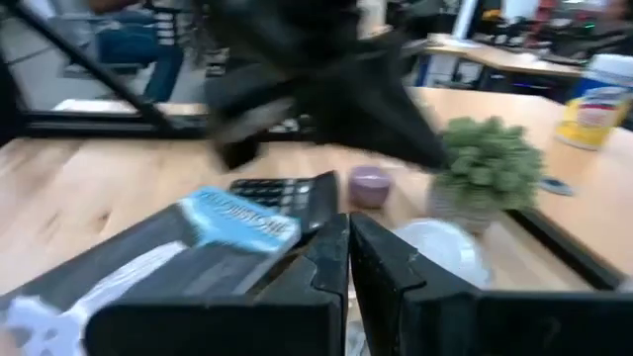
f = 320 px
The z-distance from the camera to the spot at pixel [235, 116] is 149mm.
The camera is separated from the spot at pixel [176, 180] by 440mm.
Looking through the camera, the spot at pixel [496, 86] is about 2296mm away.
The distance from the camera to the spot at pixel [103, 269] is 284mm.
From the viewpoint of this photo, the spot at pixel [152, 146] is 511mm away.
